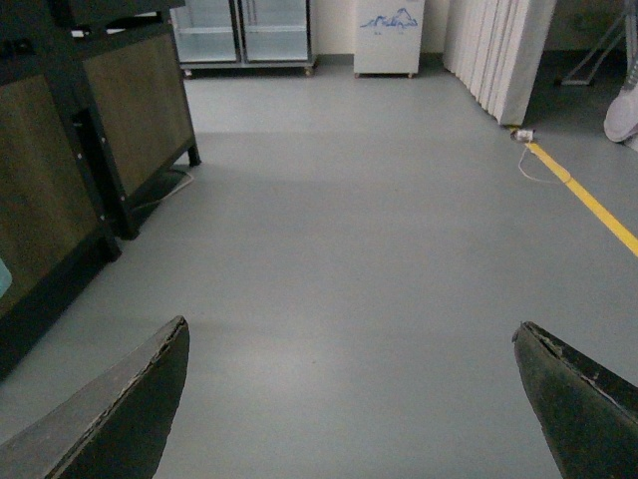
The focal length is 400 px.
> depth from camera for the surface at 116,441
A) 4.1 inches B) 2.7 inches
B
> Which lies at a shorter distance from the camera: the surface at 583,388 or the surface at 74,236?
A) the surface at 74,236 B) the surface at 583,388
B
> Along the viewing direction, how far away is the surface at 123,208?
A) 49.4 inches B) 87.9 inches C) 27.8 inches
A
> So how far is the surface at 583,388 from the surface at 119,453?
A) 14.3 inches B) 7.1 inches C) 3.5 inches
C
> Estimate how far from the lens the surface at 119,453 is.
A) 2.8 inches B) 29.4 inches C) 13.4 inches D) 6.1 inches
A
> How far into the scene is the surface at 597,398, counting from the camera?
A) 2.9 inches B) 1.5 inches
A
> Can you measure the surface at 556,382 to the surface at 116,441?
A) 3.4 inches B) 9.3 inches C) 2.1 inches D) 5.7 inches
A
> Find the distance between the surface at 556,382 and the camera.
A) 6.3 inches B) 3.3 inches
B
